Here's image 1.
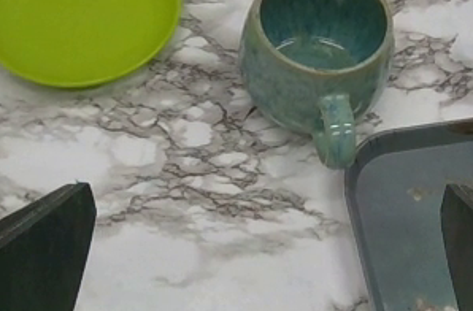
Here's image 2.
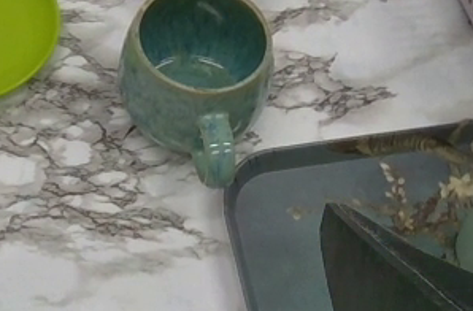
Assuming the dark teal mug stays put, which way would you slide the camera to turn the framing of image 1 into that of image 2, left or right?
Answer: Right
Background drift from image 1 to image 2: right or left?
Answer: Left
